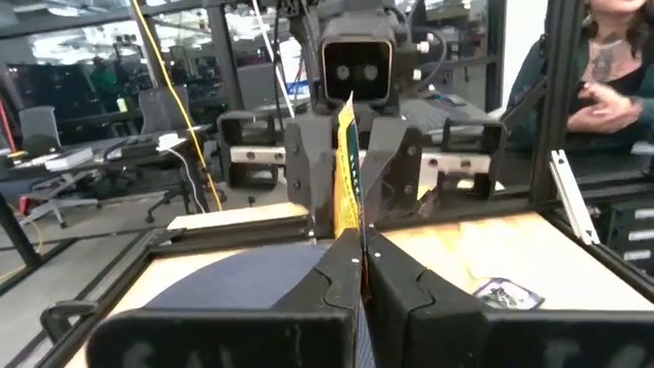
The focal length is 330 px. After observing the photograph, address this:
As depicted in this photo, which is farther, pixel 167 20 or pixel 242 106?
pixel 167 20

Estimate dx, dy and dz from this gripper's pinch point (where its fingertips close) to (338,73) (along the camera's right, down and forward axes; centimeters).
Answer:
(-0.4, -9.5, 11.1)

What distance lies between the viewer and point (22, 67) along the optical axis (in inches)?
133.38

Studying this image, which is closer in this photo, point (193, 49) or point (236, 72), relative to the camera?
point (236, 72)

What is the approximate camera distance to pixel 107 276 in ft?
7.758

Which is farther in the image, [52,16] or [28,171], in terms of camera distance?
[52,16]

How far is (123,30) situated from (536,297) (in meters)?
4.149

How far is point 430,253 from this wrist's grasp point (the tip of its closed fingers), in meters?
0.448

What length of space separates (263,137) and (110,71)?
4.116 m

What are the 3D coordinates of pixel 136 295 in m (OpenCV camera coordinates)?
(-0.312, 0.175, 0.528)

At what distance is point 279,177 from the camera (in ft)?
0.799

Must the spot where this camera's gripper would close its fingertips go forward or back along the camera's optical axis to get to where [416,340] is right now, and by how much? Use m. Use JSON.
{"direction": "back", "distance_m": 0.052}

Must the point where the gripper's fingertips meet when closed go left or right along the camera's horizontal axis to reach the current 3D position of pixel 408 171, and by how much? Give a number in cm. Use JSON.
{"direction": "right", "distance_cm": 3.8}

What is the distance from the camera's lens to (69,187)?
365.0 cm

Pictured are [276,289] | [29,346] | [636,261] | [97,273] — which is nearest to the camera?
[276,289]

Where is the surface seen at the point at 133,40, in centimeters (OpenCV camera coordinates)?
(-202.8, -151.3, 337.7)

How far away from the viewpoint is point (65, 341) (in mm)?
438

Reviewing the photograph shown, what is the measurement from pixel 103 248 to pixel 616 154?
3332 millimetres

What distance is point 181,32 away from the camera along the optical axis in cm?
329.6

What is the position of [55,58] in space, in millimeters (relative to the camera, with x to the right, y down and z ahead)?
(-2842, -1329, 3391)

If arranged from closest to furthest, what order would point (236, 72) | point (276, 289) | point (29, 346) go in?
point (276, 289) < point (236, 72) < point (29, 346)

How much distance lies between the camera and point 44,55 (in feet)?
11.074

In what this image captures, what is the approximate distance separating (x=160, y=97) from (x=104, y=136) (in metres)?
0.958

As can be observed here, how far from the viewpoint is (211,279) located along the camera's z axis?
0.535 meters

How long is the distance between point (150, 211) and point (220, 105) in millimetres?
1302

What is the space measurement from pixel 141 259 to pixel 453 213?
1.904ft

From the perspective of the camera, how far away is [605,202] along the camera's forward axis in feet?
1.868
